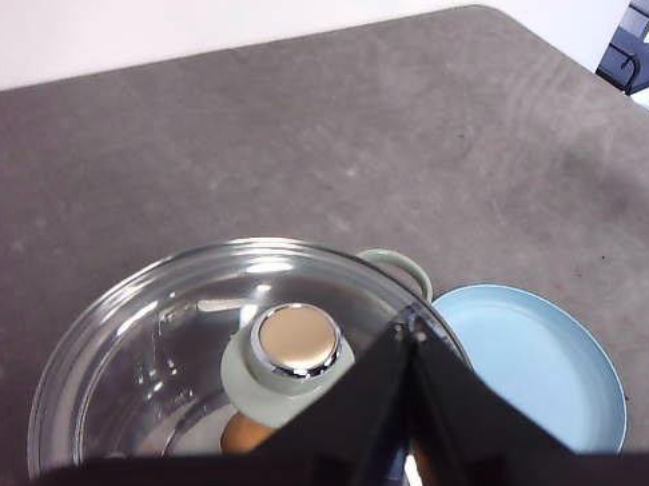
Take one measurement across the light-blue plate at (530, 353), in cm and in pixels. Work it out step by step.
Actual size ≈ 19.6 cm
Opposite edges: (449, 291), (625, 423)
Size in pixels = √((625 - 449)² + (423 - 291)²) = 220 px
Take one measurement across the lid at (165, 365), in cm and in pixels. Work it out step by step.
Actual size ≈ 23.0 cm
Opposite edges: (31, 417), (391, 278)
Size in pixels = √((391 - 31)² + (417 - 278)²) = 386 px
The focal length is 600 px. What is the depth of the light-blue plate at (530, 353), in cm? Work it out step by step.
Distance = focal length · actual size / size in pixels = 600 · 19.6 / 220 = 53.5 cm
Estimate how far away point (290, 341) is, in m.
0.309
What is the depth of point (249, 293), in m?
0.423
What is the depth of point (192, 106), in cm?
74.0
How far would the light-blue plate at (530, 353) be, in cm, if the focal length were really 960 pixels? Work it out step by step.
Distance = focal length · actual size / size in pixels = 960 · 19.6 / 220 = 85.5 cm
